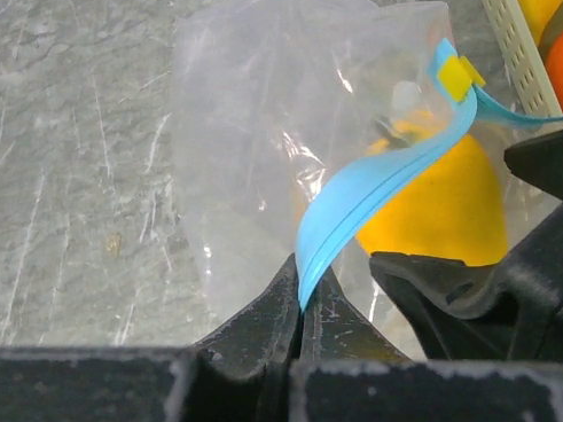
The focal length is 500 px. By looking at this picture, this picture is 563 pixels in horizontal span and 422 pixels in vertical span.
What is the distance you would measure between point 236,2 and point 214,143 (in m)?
0.109

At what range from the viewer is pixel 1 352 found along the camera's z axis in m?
0.037

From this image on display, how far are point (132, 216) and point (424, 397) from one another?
0.396 metres

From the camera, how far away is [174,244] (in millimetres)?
398

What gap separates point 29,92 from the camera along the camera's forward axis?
0.431 metres

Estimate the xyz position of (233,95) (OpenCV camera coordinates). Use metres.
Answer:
(-0.036, -0.088, 0.384)

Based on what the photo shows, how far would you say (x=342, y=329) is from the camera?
0.088 metres

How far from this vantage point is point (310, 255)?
0.112 m

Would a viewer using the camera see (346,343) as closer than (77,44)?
Yes

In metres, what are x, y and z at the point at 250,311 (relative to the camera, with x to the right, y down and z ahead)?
(-0.006, 0.020, 0.100)

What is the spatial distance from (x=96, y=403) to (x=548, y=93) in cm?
27.6

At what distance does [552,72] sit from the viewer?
0.280 m

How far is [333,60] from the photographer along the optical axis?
1.184 ft

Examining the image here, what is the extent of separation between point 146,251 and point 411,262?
0.933 feet

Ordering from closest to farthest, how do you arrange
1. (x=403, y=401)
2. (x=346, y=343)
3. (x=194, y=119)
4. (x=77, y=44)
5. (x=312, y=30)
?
(x=403, y=401) < (x=346, y=343) < (x=312, y=30) < (x=194, y=119) < (x=77, y=44)

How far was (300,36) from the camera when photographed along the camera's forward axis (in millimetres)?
369

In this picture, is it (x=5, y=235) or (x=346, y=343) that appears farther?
(x=5, y=235)

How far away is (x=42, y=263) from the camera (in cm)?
42.9

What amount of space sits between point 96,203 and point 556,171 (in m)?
0.343

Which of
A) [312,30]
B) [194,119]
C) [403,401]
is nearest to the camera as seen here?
[403,401]

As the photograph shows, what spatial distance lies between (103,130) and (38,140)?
0.060m

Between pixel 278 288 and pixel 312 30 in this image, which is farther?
pixel 312 30

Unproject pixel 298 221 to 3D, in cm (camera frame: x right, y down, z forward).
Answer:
(1.4, 0.8, 36.9)
